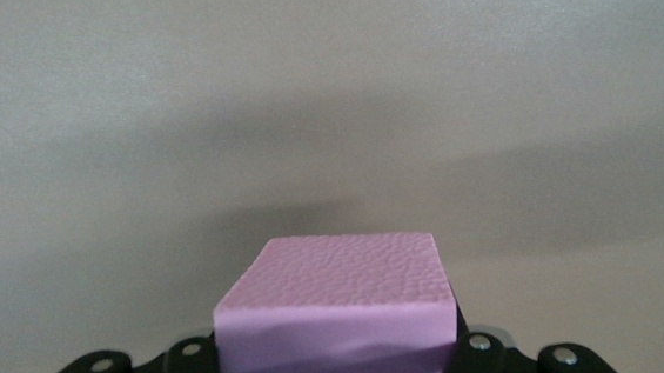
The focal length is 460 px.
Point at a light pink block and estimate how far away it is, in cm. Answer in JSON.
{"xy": [335, 322], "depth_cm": 11.1}
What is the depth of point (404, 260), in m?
0.141
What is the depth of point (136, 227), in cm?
28.7
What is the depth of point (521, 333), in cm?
28.9
